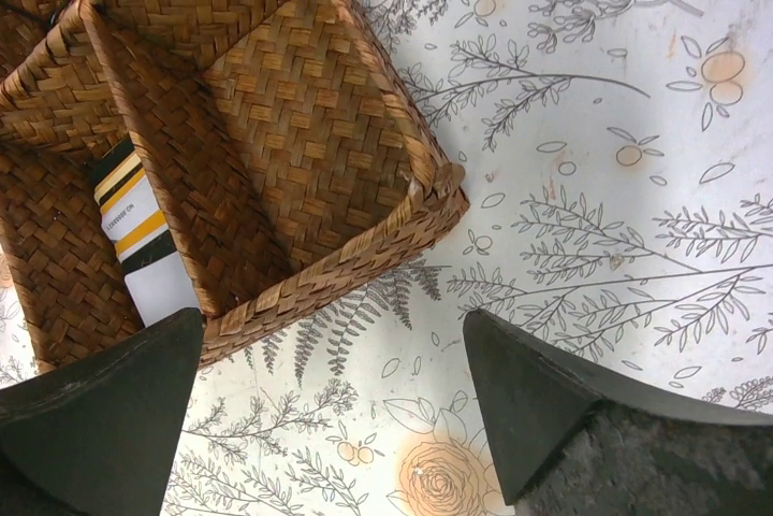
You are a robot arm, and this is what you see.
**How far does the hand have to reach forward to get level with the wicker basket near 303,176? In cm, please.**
10.4cm.

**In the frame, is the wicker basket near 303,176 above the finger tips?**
Yes.

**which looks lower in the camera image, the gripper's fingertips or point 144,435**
Point 144,435.

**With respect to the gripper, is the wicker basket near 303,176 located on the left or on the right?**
Left.

